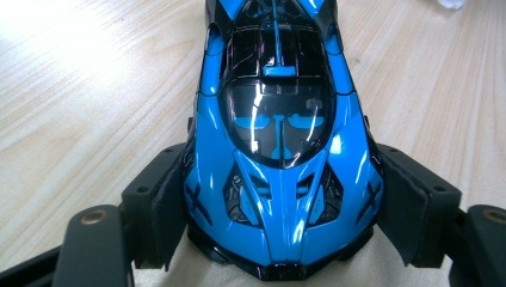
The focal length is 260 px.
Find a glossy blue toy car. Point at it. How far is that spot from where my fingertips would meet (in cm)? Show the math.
Where the fingertips would meet: at (275, 160), depth: about 11.4 cm
Glossy blue toy car: at (283, 179), depth: about 8.5 cm
Ahead = object depth - fingertip depth = 8.5 - 11.4 = -2.9 cm
Right of the fingertips: about 0.0 cm
Down from the fingertips: about 0.4 cm
Straight-line distance = sqrt(ahead^2 + right^2 + down^2) = sqrt((-2.9)^2 + 0.0^2 + 0.4^2) = 2.9 cm
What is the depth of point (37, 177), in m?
0.108
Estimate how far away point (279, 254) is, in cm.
7.8
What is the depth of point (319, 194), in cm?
8.4
